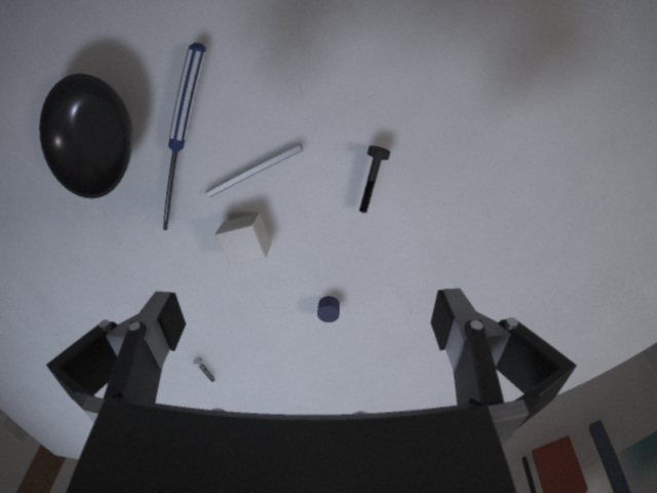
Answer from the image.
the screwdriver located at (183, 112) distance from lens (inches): 7.6
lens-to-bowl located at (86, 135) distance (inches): 8.2
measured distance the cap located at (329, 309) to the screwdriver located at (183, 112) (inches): 7.1
